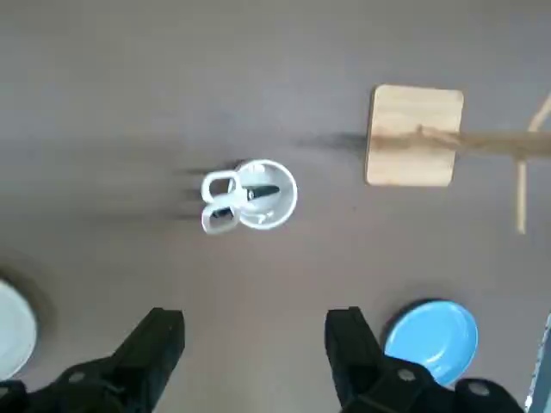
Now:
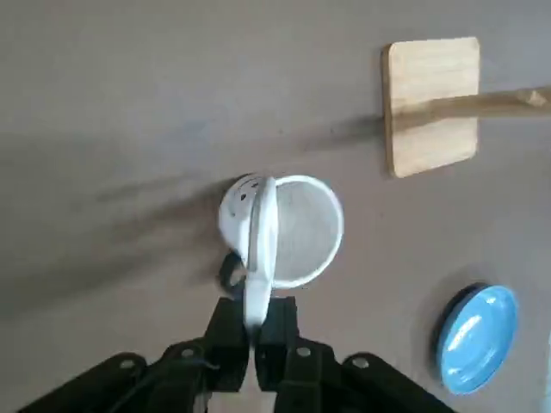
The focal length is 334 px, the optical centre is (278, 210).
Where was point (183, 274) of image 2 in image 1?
[198, 203]
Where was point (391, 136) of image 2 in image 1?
[368, 152]
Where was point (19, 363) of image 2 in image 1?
[99, 223]
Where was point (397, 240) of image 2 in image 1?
[363, 233]
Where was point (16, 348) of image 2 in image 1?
[100, 214]
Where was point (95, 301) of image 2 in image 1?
[144, 202]
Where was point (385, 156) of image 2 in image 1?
[362, 165]
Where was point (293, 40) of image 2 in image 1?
[302, 72]
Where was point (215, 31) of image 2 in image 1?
[251, 60]
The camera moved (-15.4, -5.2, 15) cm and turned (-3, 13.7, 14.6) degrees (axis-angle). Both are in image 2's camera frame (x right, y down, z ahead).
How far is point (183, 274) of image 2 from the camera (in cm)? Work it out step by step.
Match in image 1: (198, 203)
Lens distortion: small
Without the rotation = (198, 203) rotated by (3, -13.7, -14.6) degrees = (106, 217)
Parallax in x = 106 - 183 = -77 px
Pixels from centre = 106 - 278 = -172 px
Depth = (focal length · move right - pixels from centre · move ahead) / parallax = (334 · (-15.4) - (-172) · 15) / (-77) = (-5143.6 - (-2580)) / (-77) = -2563.6 / (-77) = 33.3 cm
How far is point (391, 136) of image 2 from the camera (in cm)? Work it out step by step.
Match in image 1: (368, 152)
Lens distortion: small
Without the rotation = (368, 152) rotated by (3, -13.7, -14.6) degrees = (268, 125)
Parallax in x = 268 - 391 = -123 px
Pixels from centre = 268 - 278 = -10 px
Depth = (focal length · move right - pixels from centre · move ahead) / parallax = (334 · (-15.4) - (-10) · 15) / (-123) = (-5143.6 - (-150)) / (-123) = -4993.6 / (-123) = 40.6 cm
